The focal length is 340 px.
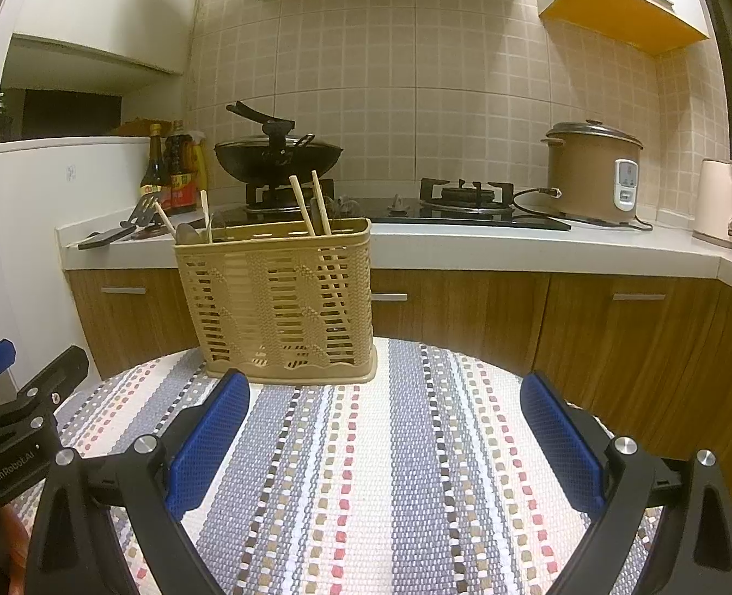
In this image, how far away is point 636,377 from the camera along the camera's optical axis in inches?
20.92

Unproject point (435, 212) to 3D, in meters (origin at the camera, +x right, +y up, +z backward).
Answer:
(0.134, 0.163, -0.623)

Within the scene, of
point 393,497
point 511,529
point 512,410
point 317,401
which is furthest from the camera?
point 317,401

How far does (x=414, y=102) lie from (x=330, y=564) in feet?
3.500

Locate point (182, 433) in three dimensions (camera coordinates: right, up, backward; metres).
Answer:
(-0.049, -0.036, -0.075)

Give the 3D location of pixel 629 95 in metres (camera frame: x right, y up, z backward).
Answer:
(0.943, 0.725, -0.760)

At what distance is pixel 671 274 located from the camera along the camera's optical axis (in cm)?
42.3

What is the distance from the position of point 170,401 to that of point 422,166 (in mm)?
922

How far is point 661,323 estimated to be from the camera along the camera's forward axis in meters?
0.476

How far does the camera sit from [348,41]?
0.829m

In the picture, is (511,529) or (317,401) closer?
(511,529)

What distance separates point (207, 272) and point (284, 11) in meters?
1.066

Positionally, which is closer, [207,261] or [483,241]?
[207,261]

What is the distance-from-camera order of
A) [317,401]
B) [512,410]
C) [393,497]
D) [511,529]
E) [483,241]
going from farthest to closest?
[483,241]
[317,401]
[512,410]
[393,497]
[511,529]

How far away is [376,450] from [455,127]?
96.2 centimetres

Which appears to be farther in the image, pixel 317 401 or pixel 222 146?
pixel 222 146

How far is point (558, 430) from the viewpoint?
0.076m

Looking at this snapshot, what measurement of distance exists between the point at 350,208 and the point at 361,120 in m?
0.508

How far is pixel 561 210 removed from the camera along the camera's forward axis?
0.711 metres

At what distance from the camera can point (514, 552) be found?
5.62 inches

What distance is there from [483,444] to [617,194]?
70.0 cm

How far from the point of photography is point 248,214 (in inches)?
26.46

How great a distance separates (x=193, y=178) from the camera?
895 millimetres
